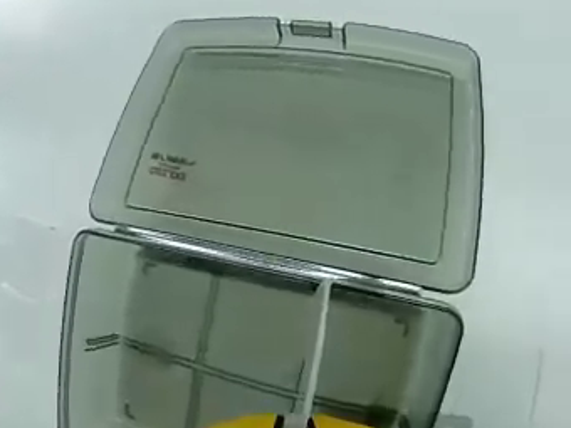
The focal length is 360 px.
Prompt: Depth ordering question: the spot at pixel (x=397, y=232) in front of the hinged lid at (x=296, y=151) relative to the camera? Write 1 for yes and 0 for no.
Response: 1

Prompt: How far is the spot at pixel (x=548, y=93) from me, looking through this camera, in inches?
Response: Approx. 6.2 in

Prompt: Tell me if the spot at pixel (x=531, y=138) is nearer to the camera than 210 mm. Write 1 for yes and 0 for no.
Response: 1

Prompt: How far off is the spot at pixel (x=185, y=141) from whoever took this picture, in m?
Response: Approx. 0.162 m

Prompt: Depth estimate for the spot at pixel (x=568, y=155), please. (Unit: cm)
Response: Approx. 14.9 cm

